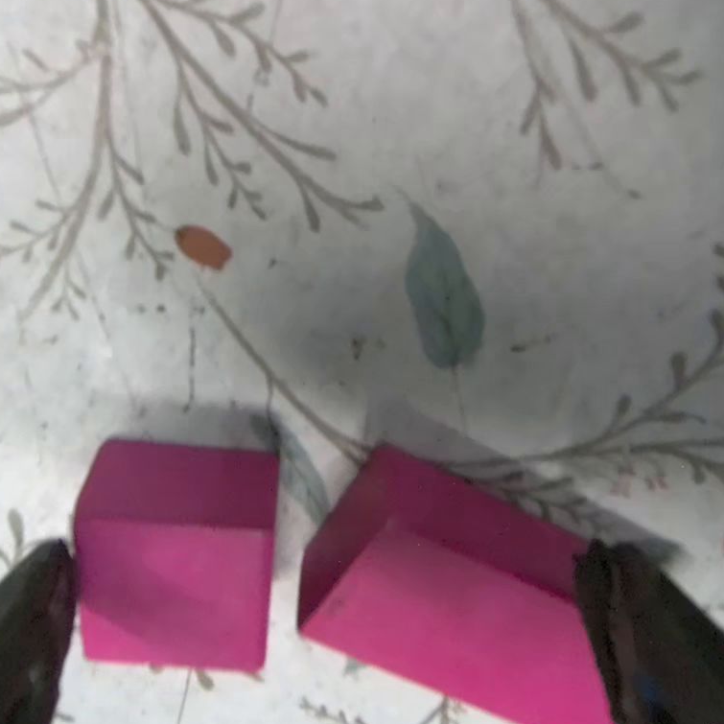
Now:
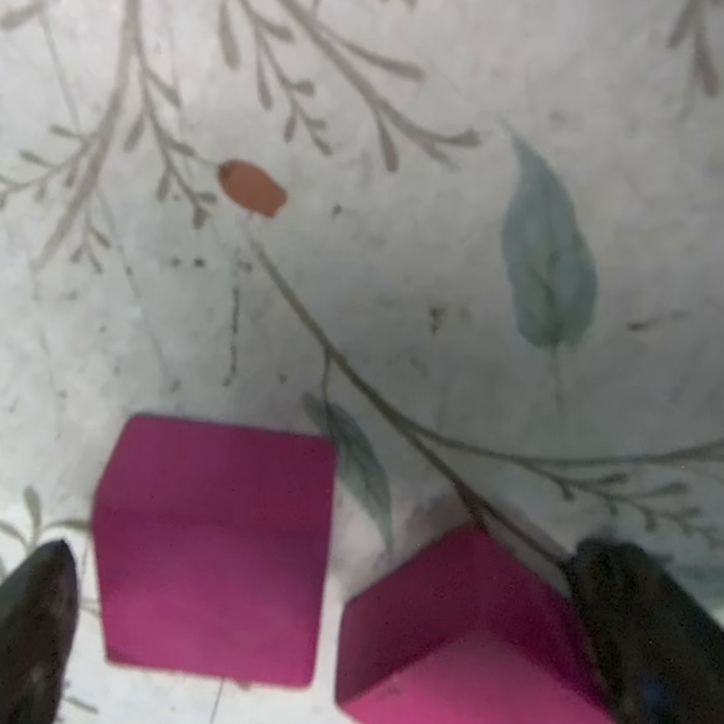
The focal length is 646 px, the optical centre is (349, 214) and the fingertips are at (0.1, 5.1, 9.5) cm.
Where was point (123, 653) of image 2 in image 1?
[98, 654]
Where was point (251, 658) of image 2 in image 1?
[213, 645]
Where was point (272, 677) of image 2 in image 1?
[232, 662]
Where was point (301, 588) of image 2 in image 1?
[254, 582]
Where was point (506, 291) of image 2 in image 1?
[412, 324]
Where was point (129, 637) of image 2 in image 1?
[104, 638]
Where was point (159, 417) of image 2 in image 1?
[128, 441]
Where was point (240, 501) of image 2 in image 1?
[199, 510]
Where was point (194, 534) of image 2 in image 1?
[160, 542]
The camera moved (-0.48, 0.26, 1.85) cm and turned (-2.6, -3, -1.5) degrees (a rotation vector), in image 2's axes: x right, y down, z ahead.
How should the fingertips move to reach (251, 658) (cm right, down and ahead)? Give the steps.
In image 1: (213, 645)
Lens distortion: small
Corrected for the turn = (213, 645) rotated by (2.6, 3, 1.5) degrees = (241, 597)
Disparity in y = 597 - 658 = -61 px
Pixels from centre = 597 - 214 = 383 px
Depth = (focal length · move down - pixels from centre · move ahead) / disparity = (646 · 0.26 - 383 · 1.85) / (-61) = (167.96 - 708.55) / (-61) = -540.59 / (-61) = 8.9 cm
Right of the camera ≈ -1.3 cm
Down from the camera ≈ 5.7 cm
From the fingertips = (right, down, depth) - fingertips = (-1.3, 5.7, 8.9) - (0.1, 5.1, 9.5) = (-1.4, 0.6, -0.6) cm
Would the fingertips close on that exact spot? yes
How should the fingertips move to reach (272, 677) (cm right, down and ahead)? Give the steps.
In image 1: (232, 662)
Lens distortion: small
Corrected for the turn = (232, 662) rotated by (2.6, 3, 1.5) degrees = (259, 614)
Disparity in y = 614 - 677 = -63 px
Pixels from centre = 614 - 214 = 400 px
Depth = (focal length · move down - pixels from centre · move ahead) / disparity = (646 · 0.26 - 400 · 1.85) / (-63) = (167.96 - 740) / (-63) = -572.04 / (-63) = 9.1 cm
Right of the camera ≈ -1.1 cm
Down from the camera ≈ 6.1 cm
From the fingertips = (right, down, depth) - fingertips = (-1.1, 6.1, 9.1) - (0.1, 5.1, 9.5) = (-1.2, 1.0, -0.4) cm
Would the fingertips close on that exact spot? yes
